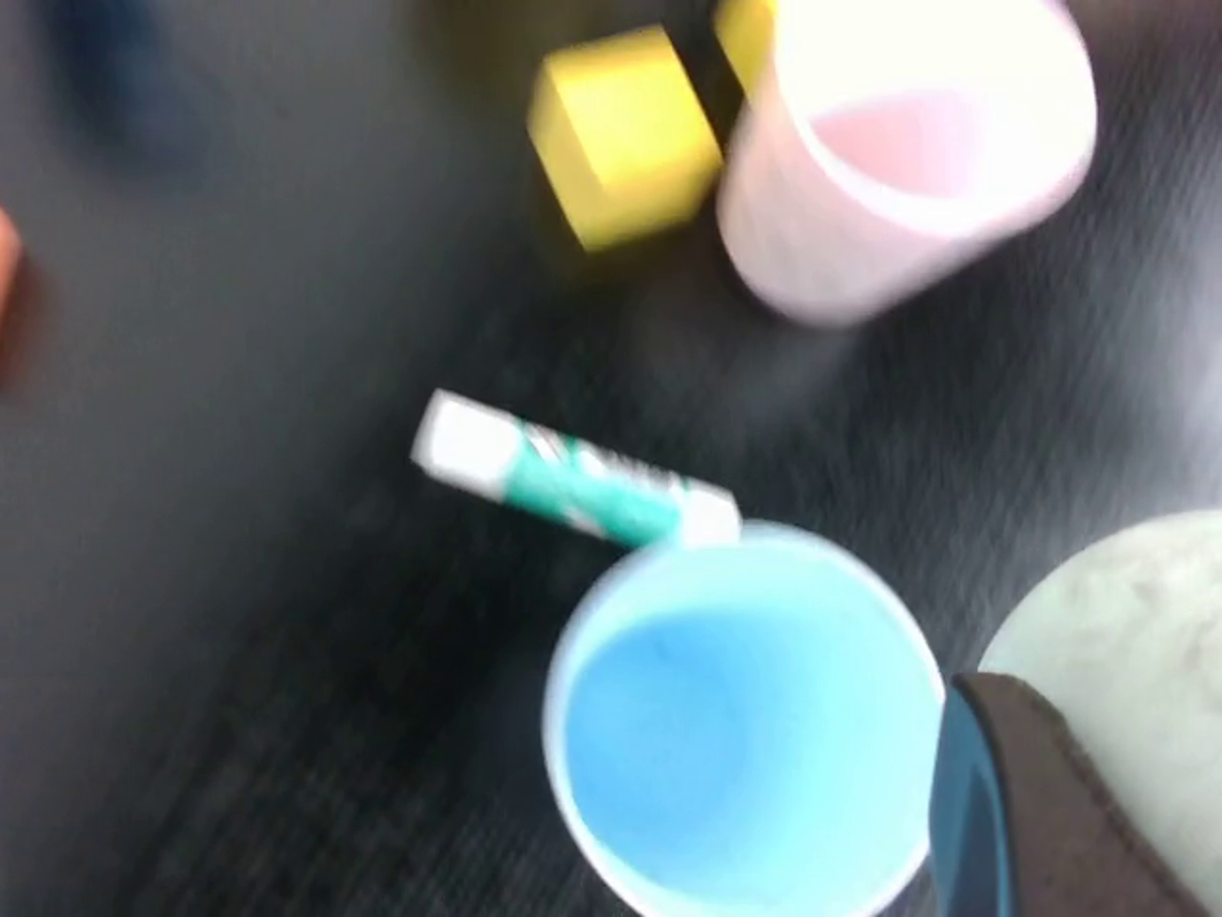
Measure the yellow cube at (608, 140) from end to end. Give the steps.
Physical size ~ 4.8 cm
Endpoints: (545, 166), (699, 104)
Apparent size = sqrt((699 - 545)**2 + (166 - 104)**2) = 166 px
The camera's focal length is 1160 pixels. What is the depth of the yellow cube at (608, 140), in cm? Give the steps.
Distance from the camera = focal length * physical size / apparent size = 1160 * 4.8 / 166 = 33.5 cm
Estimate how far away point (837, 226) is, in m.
0.287
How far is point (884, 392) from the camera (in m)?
0.341
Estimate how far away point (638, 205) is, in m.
0.330
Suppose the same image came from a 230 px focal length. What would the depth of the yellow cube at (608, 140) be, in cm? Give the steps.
Distance from the camera = focal length * physical size / apparent size = 230 * 4.8 / 166 = 6.7 cm
